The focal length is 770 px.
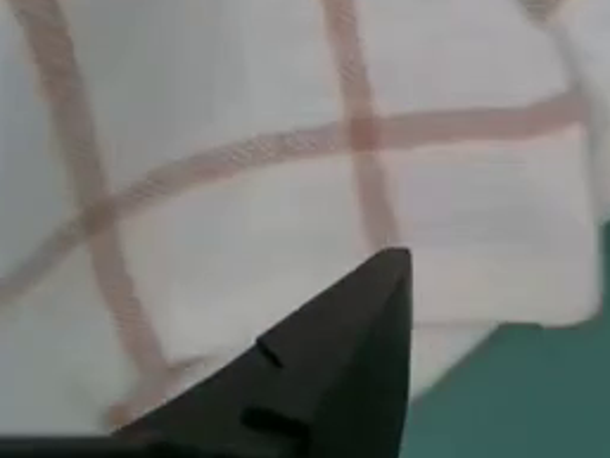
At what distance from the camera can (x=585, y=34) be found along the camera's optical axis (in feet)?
0.49

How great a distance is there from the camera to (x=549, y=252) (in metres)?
0.16

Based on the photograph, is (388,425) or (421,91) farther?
(421,91)

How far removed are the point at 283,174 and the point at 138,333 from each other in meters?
0.05

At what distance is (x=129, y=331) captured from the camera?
18.4 centimetres

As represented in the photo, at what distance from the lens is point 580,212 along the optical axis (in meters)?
0.15

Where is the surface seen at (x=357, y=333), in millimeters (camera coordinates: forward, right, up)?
(80, 6, -10)

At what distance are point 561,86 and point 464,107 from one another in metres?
0.02

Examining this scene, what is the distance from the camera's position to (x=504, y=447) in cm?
17.9

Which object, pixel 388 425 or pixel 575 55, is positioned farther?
pixel 575 55

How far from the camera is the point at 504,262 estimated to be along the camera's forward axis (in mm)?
159

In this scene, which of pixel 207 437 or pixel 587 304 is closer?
pixel 207 437

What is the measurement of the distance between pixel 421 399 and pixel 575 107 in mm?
78

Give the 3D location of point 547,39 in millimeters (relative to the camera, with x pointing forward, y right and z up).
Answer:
(147, 48, 38)

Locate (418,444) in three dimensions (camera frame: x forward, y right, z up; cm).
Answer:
(18.6, 2.7, -5.1)

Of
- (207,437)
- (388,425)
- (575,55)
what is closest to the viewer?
(207,437)

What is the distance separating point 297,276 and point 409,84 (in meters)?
0.05

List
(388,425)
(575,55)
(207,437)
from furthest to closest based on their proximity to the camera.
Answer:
(575,55) → (388,425) → (207,437)

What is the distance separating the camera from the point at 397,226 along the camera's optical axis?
0.545 feet

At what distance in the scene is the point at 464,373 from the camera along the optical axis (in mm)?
179

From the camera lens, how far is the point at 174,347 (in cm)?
18.5

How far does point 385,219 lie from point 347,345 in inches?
3.60

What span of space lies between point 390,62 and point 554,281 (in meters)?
0.06
